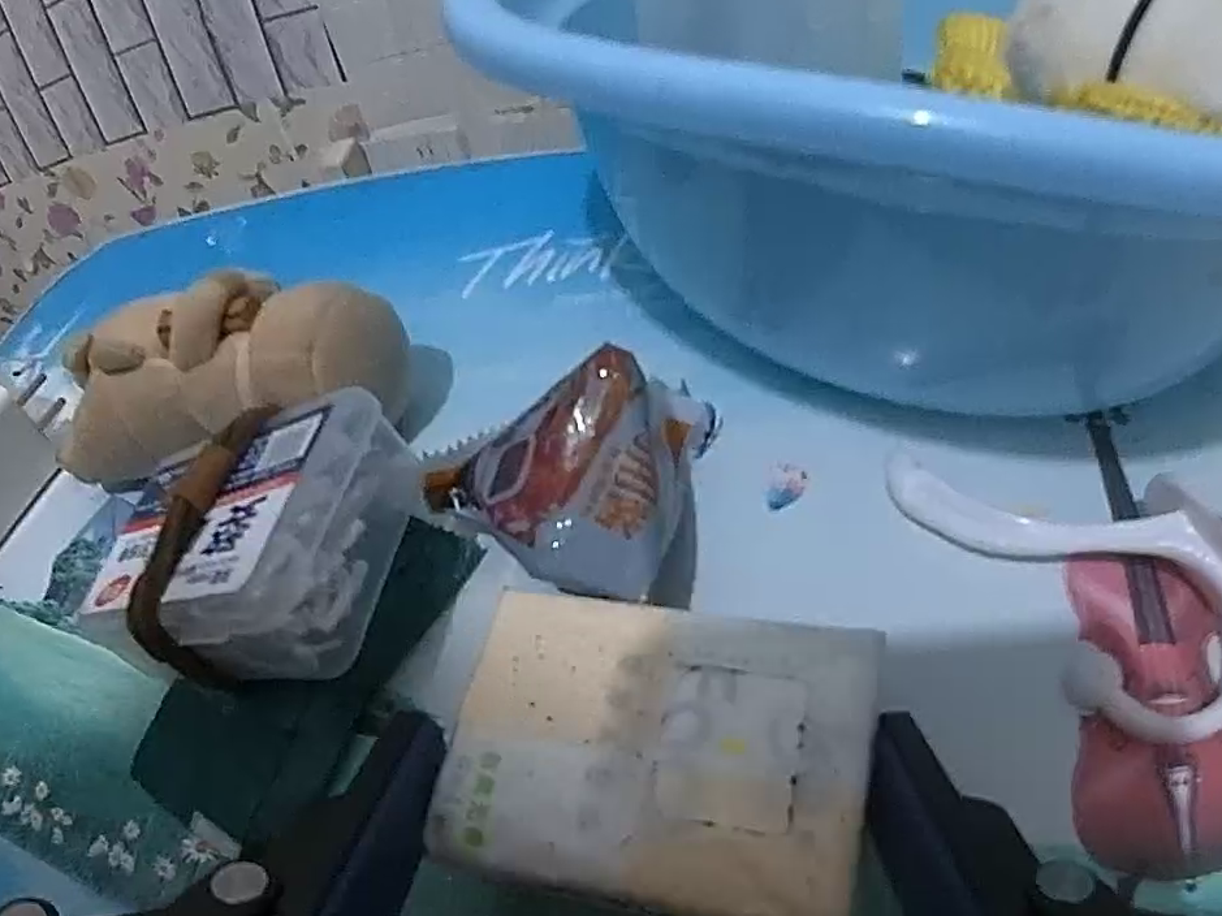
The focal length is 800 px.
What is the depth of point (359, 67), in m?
0.666
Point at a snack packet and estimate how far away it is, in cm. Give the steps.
Location: (584, 484)
Edges: (518, 560), (642, 370)
Size in the image = sqrt((642 - 518)^2 + (560 - 370)^2) = 227 px
True size: about 4.3 cm
Depth = focal length * true size / size in the image = 800 * 4.3 / 227 = 15.2 cm
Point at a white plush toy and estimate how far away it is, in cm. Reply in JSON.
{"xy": [1178, 26], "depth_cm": 10.1}
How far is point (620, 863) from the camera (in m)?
0.097
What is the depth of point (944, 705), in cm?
13.6
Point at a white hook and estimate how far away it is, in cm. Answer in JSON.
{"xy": [989, 531], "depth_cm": 15.0}
